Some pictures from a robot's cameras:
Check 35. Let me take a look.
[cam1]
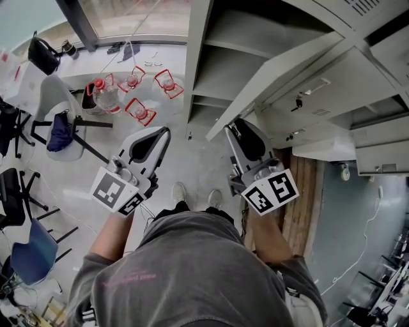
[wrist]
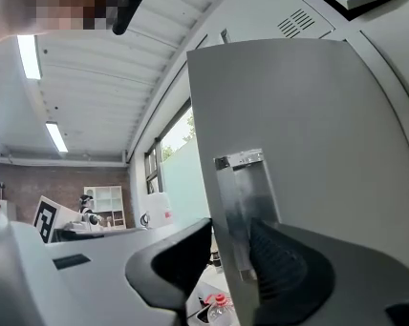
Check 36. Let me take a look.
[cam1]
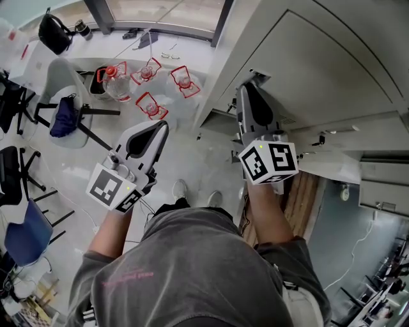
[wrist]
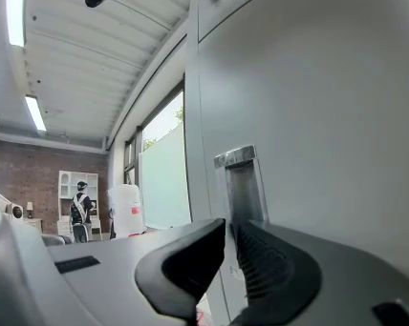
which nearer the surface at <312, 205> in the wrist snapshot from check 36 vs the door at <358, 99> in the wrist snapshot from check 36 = door at <358, 99> in the wrist snapshot from check 36
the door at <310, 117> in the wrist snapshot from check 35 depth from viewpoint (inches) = 4.1
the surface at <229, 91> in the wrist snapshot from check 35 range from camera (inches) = 4.8
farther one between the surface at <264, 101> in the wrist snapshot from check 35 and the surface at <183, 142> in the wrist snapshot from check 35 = surface at <183, 142> in the wrist snapshot from check 35
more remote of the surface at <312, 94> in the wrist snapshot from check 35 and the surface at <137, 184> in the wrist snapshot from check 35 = surface at <137, 184> in the wrist snapshot from check 35
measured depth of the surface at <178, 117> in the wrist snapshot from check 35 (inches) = 92.5
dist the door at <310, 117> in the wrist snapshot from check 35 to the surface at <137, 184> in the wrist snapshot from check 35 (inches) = 151.3
